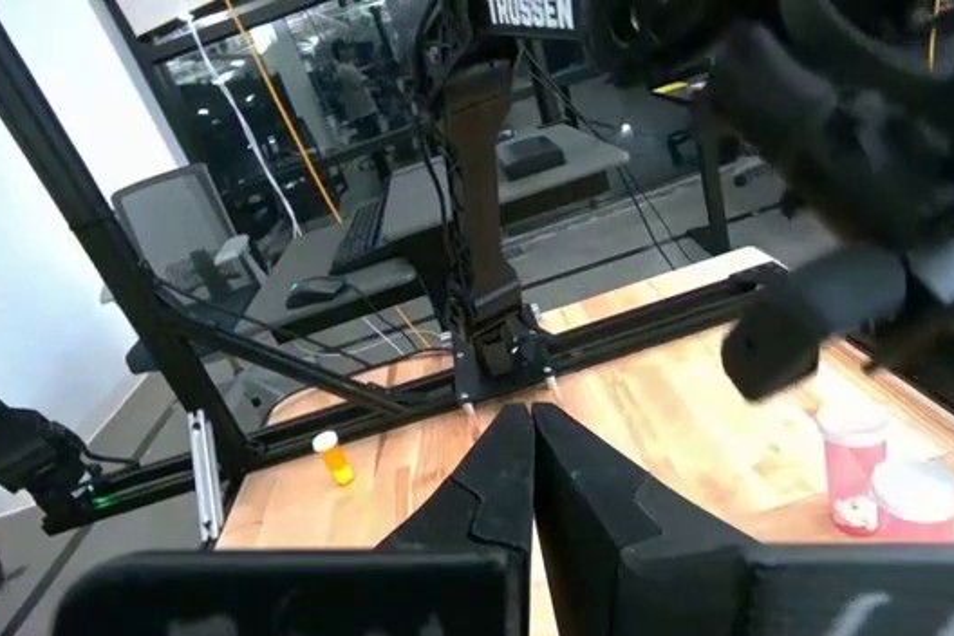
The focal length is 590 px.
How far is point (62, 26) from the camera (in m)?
2.92
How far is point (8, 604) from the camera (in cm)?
211.3
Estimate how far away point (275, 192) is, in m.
3.57
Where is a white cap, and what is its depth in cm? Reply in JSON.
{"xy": [916, 488], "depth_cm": 20.8}
